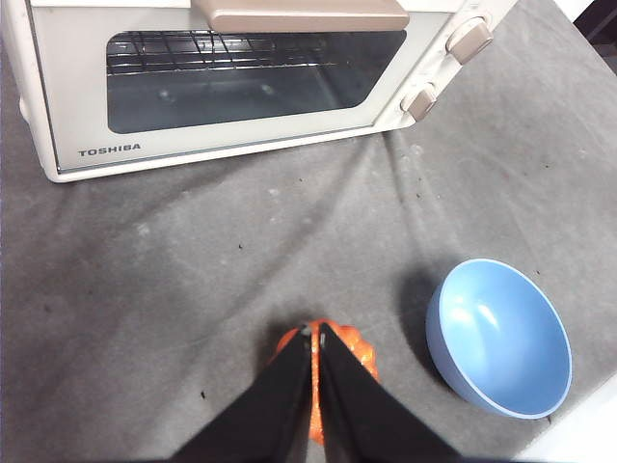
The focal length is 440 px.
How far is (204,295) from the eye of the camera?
0.35 m

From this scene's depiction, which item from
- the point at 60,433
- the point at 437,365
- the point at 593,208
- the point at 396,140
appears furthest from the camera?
the point at 593,208

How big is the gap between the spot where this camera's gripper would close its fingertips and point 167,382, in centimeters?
22.9

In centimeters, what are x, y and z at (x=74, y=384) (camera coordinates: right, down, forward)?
(-15.9, 10.0, 29.0)

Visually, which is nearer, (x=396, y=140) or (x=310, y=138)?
(x=310, y=138)

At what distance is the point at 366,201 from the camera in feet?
1.52

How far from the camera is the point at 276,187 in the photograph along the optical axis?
1.401 feet

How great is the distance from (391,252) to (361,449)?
38.3 cm

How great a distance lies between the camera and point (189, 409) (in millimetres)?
308

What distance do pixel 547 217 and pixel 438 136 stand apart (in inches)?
6.84

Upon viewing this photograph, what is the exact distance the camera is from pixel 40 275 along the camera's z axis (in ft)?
1.03

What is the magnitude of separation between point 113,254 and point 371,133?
0.31 m

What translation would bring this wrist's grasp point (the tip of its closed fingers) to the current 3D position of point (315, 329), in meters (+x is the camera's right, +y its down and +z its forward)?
(-0.001, 0.043, 0.202)

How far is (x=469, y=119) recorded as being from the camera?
0.60 metres

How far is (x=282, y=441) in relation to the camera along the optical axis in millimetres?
70

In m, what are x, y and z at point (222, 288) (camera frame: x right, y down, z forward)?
(-0.077, 0.047, 0.358)

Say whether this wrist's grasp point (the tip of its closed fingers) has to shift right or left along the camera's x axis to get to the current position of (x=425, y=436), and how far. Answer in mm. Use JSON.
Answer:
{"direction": "right", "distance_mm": 17}

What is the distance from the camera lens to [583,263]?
54.7 cm

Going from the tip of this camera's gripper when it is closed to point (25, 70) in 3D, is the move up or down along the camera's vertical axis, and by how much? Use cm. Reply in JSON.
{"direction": "up", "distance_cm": 11.6}

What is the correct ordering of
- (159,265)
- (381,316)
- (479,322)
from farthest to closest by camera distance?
(479,322) > (381,316) > (159,265)

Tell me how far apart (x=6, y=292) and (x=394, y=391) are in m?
0.30

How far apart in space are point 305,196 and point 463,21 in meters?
0.21

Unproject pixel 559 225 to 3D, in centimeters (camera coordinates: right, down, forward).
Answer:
(31.4, -0.9, 56.6)

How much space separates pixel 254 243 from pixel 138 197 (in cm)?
10.4

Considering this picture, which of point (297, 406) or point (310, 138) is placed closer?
point (297, 406)

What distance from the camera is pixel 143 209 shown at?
1.197 ft

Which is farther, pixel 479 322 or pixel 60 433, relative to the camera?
pixel 479 322
